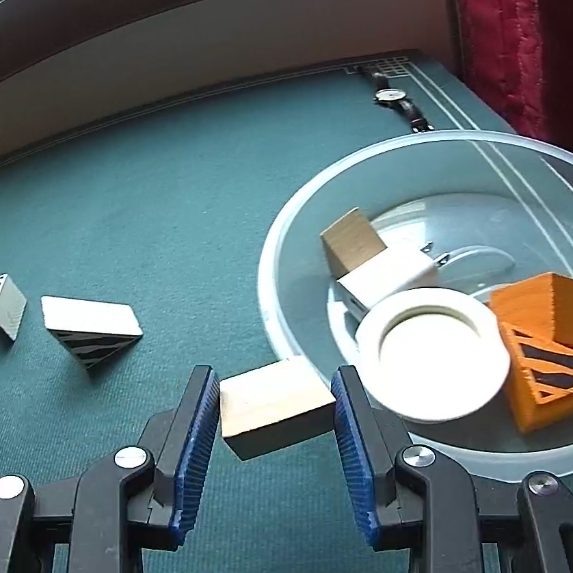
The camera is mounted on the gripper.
- Is the orange block at (551,380) the wrong answer to 'which is more to the left in this image, the orange block at (551,380) or the small tan wooden block at (277,405)?'
A) no
B) yes
- B)
- If the small tan wooden block at (277,405) and the orange block at (551,380) swapped places, on which side of the small tan wooden block at (277,405) would the orange block at (551,380) then be in the image, left or right?
A) left
B) right
- A)
- From the viewpoint of someone looking back toward the camera, is the bowl at (513,208) on their left or right?
A) right
B) left
- B)
